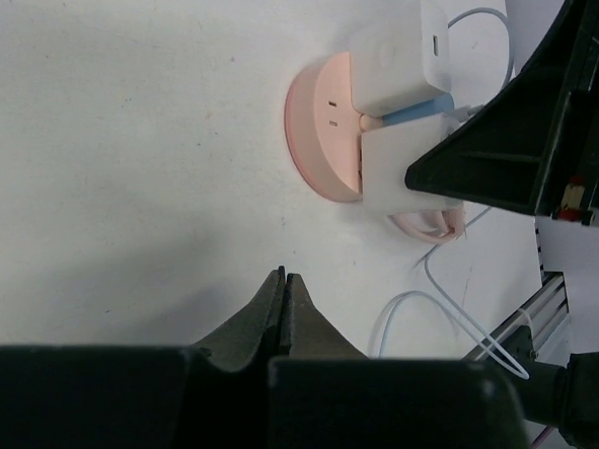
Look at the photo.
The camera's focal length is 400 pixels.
Question: Camera-to-point at x=567, y=433 range?
Answer: About 36.0 centimeters

Question: dist the point at x=479, y=90 to the point at x=3, y=223?
Answer: About 48.4 centimeters

Question: distance from camera to the point at x=21, y=298?
Answer: About 16.3 centimeters

